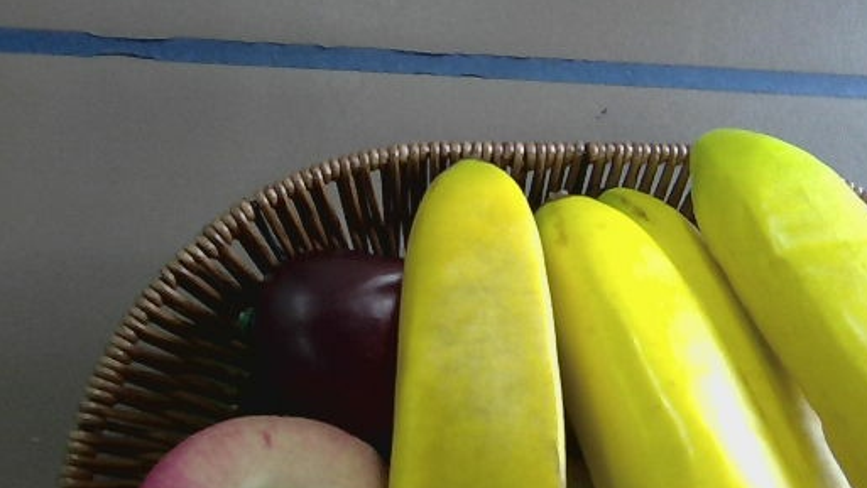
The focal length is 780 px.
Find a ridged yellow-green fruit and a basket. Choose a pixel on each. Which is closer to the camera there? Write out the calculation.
Ridged yellow-green fruit: pixel (475, 475), depth ≈ 16.7 cm
Basket: pixel (171, 372), depth ≈ 23.9 cm
Depths: 16.7 < 23.9
Closer: ridged yellow-green fruit
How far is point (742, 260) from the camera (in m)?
0.204
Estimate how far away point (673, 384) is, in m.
0.178
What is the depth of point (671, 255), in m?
0.211
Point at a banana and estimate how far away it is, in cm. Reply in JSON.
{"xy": [822, 279], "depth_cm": 18.8}
